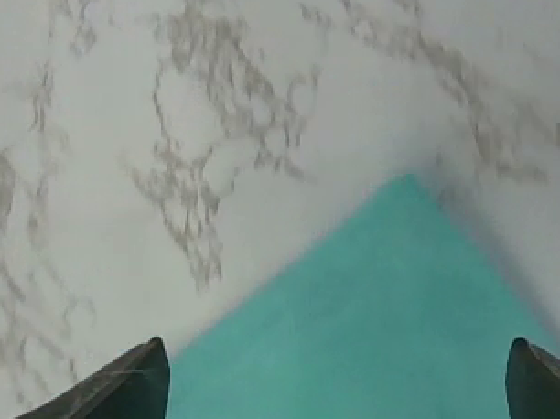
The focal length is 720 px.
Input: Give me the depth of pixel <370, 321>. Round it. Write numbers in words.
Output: Twenty-three centimetres.
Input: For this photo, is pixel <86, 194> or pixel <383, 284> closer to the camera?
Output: Pixel <383, 284>.
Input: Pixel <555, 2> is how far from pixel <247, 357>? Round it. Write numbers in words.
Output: Fifteen centimetres.
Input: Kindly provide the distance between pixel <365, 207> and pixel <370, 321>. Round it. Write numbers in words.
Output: Four centimetres.
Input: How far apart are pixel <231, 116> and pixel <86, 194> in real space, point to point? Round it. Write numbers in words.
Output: Six centimetres.
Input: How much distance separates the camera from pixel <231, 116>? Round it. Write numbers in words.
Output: Twenty-four centimetres.
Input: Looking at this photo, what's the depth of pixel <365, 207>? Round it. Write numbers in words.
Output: Twenty-three centimetres.
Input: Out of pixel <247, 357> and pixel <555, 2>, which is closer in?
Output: Pixel <555, 2>.
